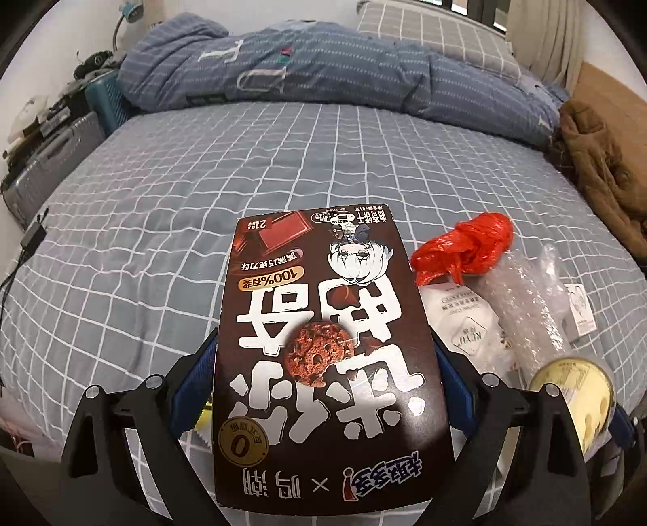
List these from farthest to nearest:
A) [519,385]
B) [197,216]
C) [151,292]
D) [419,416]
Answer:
[197,216] → [151,292] → [519,385] → [419,416]

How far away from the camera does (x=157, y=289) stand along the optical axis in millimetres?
211

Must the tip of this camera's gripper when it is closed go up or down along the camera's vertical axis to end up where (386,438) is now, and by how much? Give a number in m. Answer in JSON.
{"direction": "down", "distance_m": 0.024}

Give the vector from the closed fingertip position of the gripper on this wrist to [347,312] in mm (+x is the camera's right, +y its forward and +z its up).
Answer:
(11, -31, 16)

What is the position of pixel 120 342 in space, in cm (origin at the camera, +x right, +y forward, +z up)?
(-19.5, 17.5, -7.5)

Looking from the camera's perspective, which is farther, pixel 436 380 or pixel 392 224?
pixel 392 224

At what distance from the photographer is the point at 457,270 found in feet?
0.690

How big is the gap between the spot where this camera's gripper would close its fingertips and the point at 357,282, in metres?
0.039

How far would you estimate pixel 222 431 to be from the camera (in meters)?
0.072

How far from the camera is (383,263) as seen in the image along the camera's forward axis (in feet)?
0.373

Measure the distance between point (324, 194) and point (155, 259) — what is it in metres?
0.224

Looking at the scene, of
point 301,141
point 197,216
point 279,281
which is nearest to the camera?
point 279,281

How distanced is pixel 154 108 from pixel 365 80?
0.738 m

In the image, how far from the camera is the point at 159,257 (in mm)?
237

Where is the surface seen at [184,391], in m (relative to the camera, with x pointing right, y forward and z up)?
(-0.046, 0.066, -0.042)

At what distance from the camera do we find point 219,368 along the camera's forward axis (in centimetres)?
8.8

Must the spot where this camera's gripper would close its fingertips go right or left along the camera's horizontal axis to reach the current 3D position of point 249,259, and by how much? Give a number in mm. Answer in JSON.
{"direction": "left", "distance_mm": 36}

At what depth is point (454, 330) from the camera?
0.166 metres

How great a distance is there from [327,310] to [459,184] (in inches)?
15.00

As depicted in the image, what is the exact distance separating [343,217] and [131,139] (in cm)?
77.0

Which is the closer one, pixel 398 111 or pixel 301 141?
pixel 301 141

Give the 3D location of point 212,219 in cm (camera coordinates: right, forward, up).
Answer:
(-13.0, 27.5, 5.6)

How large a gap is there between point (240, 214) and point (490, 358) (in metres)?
0.302

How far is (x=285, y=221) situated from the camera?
135 mm

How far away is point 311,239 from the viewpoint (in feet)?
0.412

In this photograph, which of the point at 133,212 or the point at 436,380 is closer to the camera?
the point at 436,380

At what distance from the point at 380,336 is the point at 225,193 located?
11.61 inches
